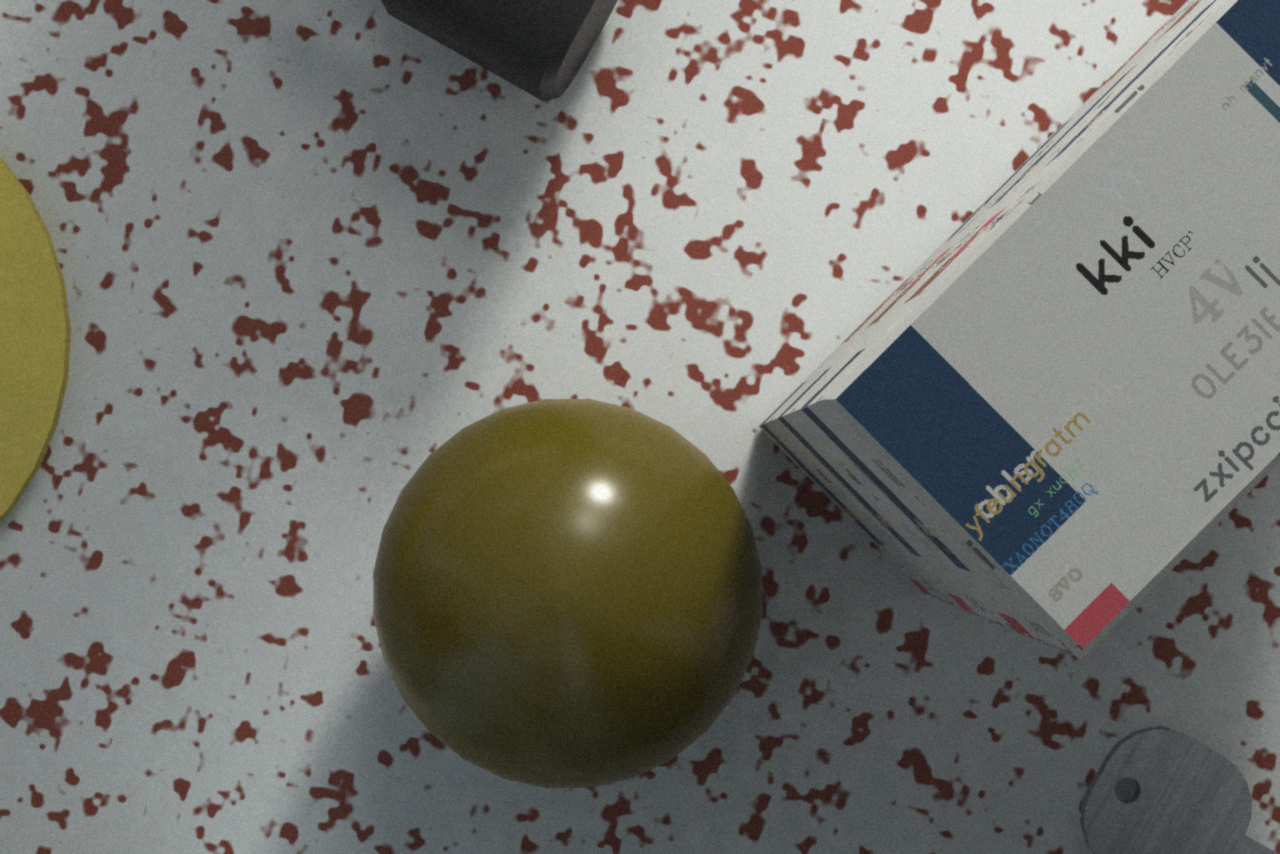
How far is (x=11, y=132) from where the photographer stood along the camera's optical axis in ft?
1.472

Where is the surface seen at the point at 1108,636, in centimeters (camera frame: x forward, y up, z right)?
(44.7, -3.2, 7.2)

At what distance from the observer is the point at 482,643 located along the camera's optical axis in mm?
394

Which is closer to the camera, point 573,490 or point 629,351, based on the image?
point 573,490

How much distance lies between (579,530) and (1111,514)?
0.392 feet

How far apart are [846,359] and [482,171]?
120 millimetres

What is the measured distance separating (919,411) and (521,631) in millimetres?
117

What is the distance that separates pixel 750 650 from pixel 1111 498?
0.132 meters

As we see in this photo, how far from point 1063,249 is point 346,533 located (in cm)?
18.6

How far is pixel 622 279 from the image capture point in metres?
0.448

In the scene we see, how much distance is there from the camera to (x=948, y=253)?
36.3 cm

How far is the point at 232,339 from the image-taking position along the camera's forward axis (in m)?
0.448

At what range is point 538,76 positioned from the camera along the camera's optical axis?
418mm

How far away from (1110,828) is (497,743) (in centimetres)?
10.2

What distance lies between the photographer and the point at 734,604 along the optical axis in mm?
404

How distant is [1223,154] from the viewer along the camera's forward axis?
0.288 m

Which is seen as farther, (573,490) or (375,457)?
(375,457)

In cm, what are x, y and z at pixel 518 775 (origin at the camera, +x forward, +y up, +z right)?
(40.9, -4.9, -1.7)

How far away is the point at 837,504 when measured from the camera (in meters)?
0.443

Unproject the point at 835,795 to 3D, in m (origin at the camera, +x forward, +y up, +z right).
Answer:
(0.447, -0.057, 0.030)
